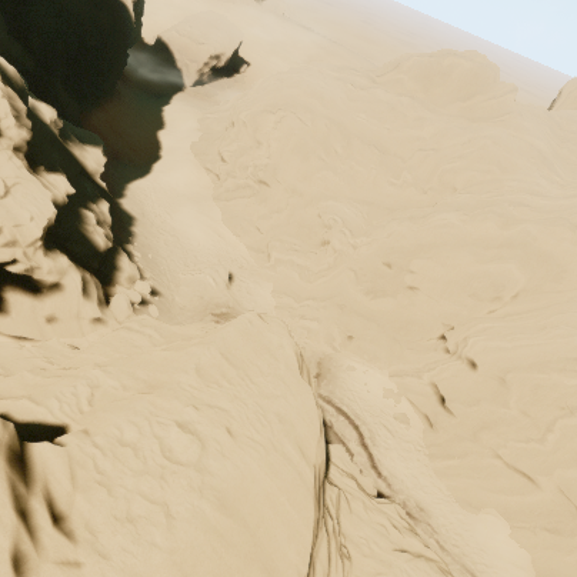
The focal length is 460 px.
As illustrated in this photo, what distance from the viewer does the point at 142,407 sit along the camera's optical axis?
8909 millimetres

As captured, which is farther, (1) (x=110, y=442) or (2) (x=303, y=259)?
(2) (x=303, y=259)

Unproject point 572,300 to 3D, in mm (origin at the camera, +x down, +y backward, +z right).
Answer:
(938, -26376, 14639)

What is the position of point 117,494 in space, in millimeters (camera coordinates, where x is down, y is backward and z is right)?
(3737, -7499, -3086)

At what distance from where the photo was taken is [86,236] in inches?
950

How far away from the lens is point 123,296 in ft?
80.7

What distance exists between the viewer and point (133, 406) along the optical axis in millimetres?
8868

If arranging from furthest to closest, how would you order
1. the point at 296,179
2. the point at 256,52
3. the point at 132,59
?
1. the point at 256,52
2. the point at 132,59
3. the point at 296,179

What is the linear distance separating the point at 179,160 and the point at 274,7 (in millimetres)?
50105

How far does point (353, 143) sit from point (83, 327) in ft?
76.6

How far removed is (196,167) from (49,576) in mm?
39250

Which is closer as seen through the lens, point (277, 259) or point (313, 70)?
point (277, 259)

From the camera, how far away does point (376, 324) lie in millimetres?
31021

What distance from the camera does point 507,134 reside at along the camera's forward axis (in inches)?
1308

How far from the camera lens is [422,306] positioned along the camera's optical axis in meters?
30.3

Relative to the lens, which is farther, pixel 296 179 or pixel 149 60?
pixel 149 60

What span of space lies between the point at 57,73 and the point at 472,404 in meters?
40.0

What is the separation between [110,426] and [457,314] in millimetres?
24734

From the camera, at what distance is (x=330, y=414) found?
1041 inches

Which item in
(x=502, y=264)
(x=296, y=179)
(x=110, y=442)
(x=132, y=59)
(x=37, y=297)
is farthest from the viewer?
(x=132, y=59)

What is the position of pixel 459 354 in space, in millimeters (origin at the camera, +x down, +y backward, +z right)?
(4058, -27608, 9651)

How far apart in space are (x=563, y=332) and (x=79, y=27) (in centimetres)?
4154

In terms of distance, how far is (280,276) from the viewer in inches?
1338
